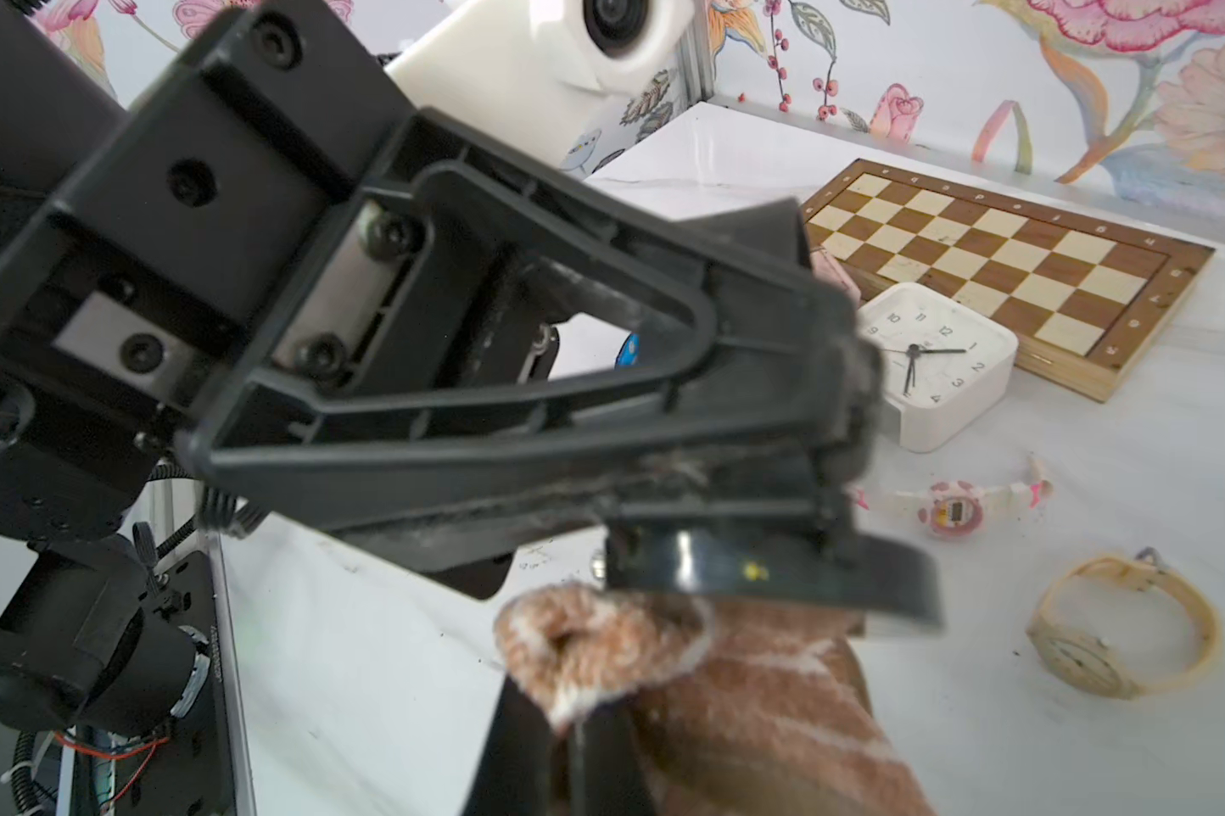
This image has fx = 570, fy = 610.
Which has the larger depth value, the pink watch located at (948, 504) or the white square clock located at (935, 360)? The white square clock, I'd say.
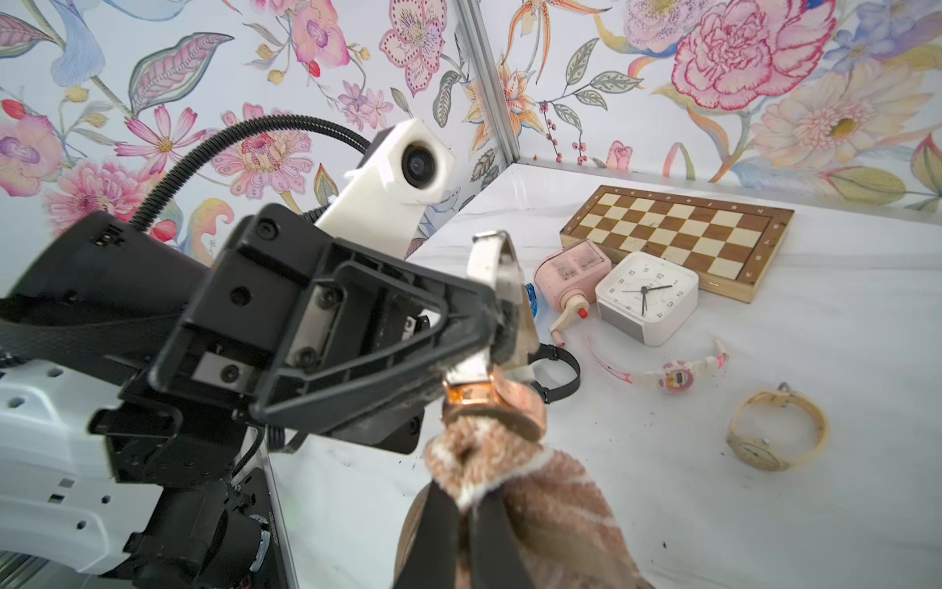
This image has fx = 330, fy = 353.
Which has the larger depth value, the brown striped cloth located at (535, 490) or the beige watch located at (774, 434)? The beige watch, I'd say.
